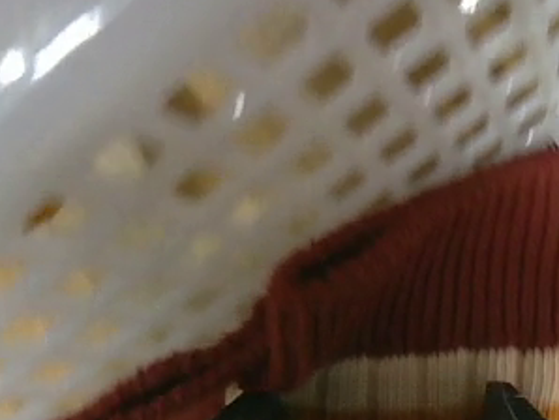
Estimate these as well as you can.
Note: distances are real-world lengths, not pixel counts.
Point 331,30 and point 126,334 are 5.9 cm apart.
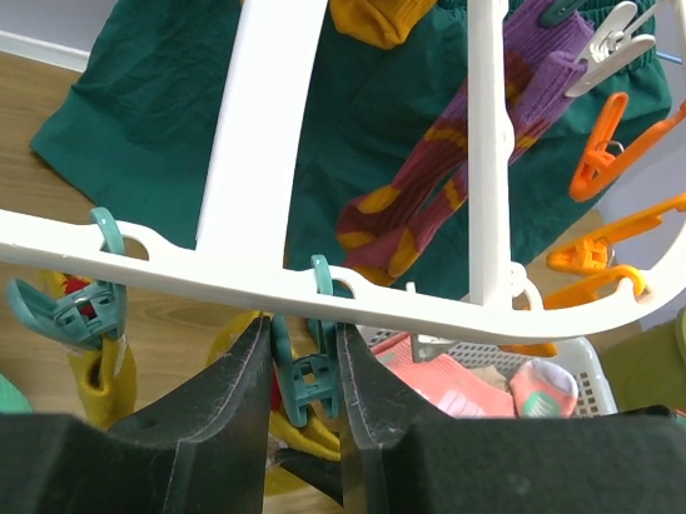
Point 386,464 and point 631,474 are 2.0 cm apart.
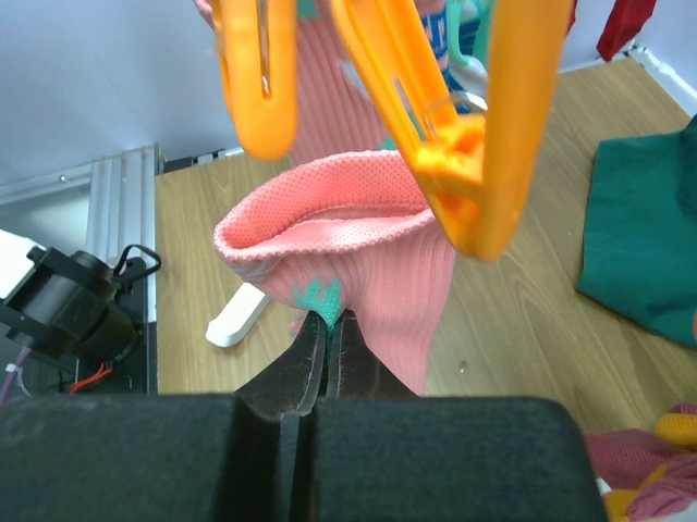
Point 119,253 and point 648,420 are 58.9 cm apart.
